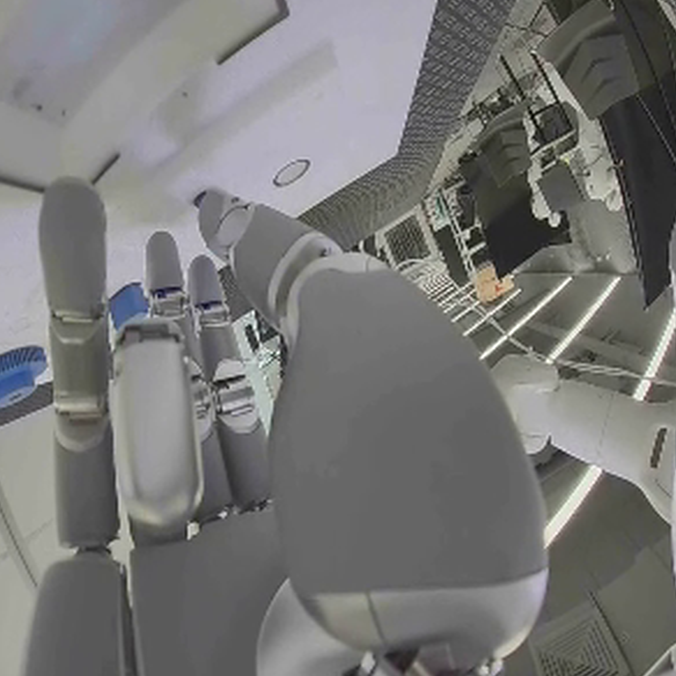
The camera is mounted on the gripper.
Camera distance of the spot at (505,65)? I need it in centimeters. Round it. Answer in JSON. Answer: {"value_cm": 154}
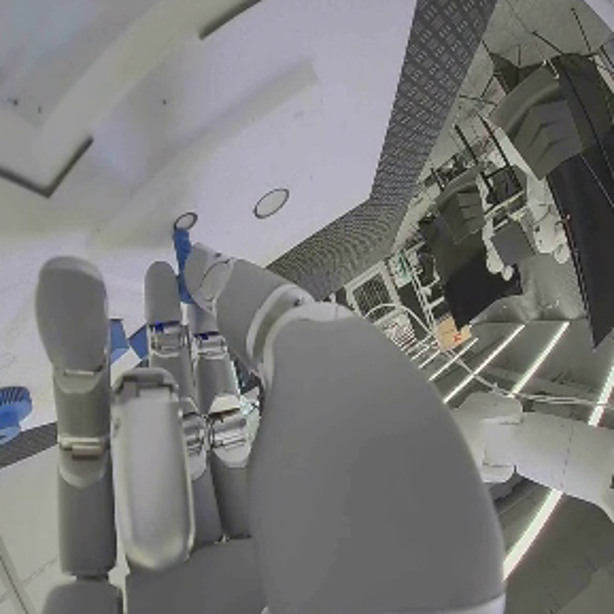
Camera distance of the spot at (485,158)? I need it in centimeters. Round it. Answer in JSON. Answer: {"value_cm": 210}
